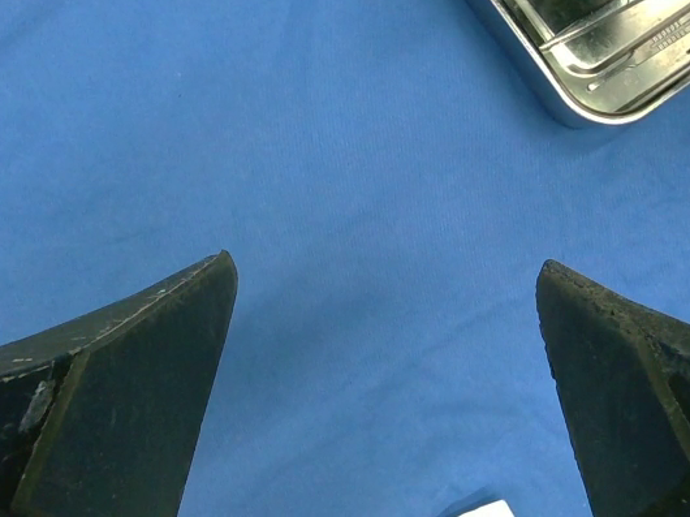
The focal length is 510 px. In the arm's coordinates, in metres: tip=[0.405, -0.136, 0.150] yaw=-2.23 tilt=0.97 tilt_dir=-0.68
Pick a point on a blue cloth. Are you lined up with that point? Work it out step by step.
Blue cloth: pixel (261, 77)
Going straight down, the gripper lands at: (381, 267)
Offset right in the image ≈ -0.068 m
Offset up in the image ≈ 0.106 m
Image right, in the arm's axes = (cos(yaw), sin(yaw)) = (cos(-2.23), sin(-2.23)) = (-0.612, -0.790)
Image up, in the arm's axes = (-sin(yaw), cos(yaw)) = (0.790, -0.612)
Move = offset right × image right + offset up × image up = -0.068 × (-0.612, -0.790) + 0.106 × (0.790, -0.612) = (0.125, -0.011) m
Target = tip + move = (0.405, -0.136) + (0.125, -0.011) = (0.530, -0.147) m
Distance to move = √(0.125² + (-0.011)²) = 0.125 m
Lined up (within 0.02 m)? 0.125 ≥ 0.02, so no
